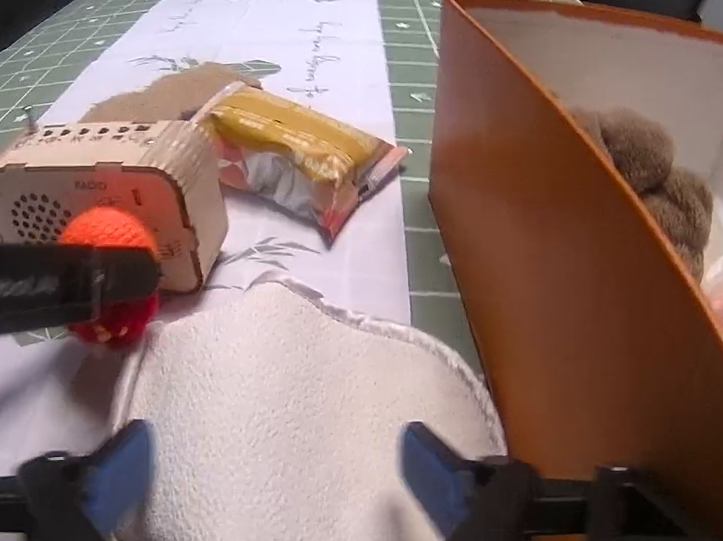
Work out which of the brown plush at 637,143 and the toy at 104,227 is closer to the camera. the brown plush
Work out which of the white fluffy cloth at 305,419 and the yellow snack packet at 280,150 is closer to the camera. the white fluffy cloth
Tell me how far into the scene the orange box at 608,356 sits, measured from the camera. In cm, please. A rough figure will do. 12 centimetres
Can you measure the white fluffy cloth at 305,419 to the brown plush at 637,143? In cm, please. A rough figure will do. 14 centimetres
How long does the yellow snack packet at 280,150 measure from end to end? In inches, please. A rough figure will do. 4 inches
